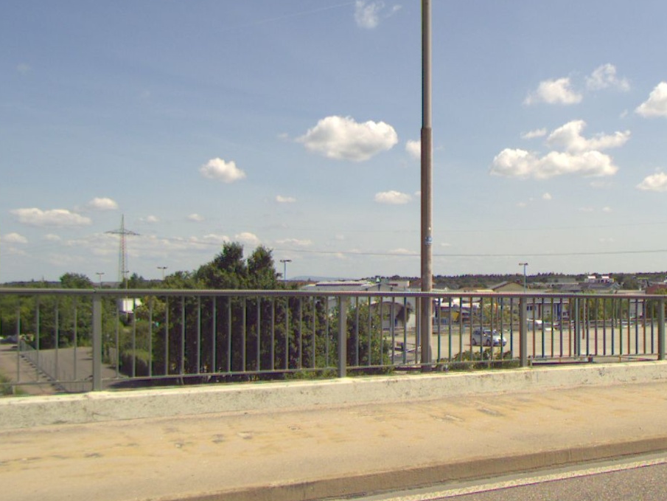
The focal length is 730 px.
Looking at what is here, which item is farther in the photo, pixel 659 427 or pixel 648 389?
pixel 648 389

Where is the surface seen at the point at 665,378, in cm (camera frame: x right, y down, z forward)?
(444, 163, 925)

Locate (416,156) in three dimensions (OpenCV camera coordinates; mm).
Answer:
(1010, -1087, 8689)

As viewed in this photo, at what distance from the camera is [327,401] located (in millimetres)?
7484

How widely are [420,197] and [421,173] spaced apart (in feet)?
0.92

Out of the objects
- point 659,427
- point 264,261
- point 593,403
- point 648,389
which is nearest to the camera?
point 659,427

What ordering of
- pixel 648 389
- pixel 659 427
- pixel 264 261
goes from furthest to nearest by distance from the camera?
pixel 264 261, pixel 648 389, pixel 659 427

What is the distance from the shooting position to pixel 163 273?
207 feet

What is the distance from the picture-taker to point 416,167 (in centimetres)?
874

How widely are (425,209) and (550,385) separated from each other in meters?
2.54

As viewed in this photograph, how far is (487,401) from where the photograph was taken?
756 cm

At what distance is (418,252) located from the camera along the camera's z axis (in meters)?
8.73

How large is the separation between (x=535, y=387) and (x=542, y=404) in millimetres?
1143

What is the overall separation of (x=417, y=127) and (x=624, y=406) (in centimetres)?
390

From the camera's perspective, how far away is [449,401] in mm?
7486

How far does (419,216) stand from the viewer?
869cm

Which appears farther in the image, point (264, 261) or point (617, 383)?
point (264, 261)

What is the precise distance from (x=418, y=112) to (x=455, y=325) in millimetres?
2491

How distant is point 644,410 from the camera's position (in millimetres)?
7134

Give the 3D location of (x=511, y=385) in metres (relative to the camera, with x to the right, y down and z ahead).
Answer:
(2.14, 1.55, 8.49)

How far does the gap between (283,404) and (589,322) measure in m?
4.52

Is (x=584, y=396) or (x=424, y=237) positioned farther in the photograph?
(x=424, y=237)

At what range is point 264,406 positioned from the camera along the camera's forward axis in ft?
24.2
